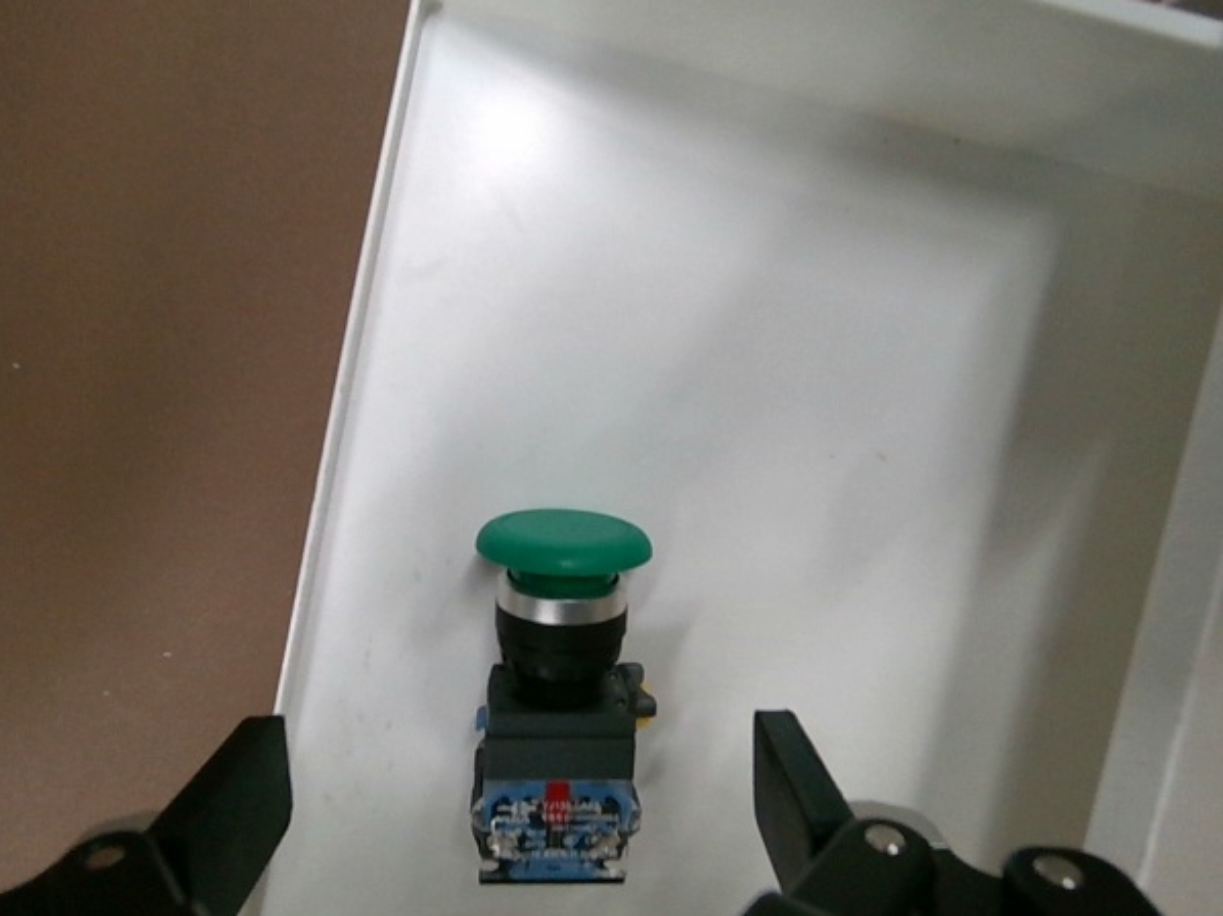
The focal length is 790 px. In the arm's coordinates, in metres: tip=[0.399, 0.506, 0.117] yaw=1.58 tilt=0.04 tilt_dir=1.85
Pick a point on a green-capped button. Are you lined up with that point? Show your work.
Green-capped button: at (563, 683)
Spot straight below the gripper: (521, 721)
Gap right in the picture: about 0.009 m
Gap up in the picture: about 0.008 m
Picture right, in the arm's axes = (cos(yaw), sin(yaw)) = (cos(1.58), sin(1.58)) = (-0.009, 1.000)
Picture up, in the arm's axes = (-sin(yaw), cos(yaw)) = (-1.000, -0.009)
Move = gap right * picture right + gap up * picture up = 0.009 * (-0.009, 1.000) + 0.008 * (-1.000, -0.009) = (-0.008, 0.009) m
Target = tip + move = (0.399, 0.506) + (-0.008, 0.009) = (0.391, 0.515) m
Length of the move = sqrt((-0.008)^2 + 0.009^2) = 0.012 m
Lined up (within 0.02 m)? 0.012 < 0.02, so yes
